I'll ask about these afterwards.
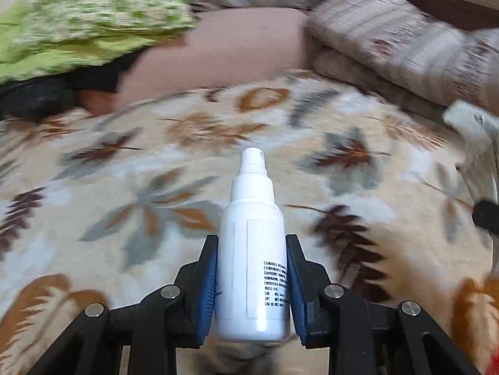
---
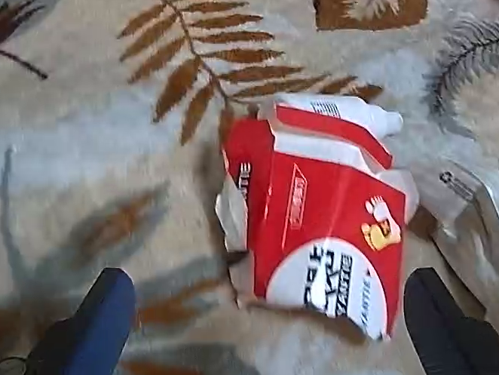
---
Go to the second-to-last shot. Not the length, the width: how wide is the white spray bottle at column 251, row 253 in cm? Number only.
2.7
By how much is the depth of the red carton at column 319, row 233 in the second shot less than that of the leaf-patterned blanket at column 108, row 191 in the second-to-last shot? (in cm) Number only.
9.8
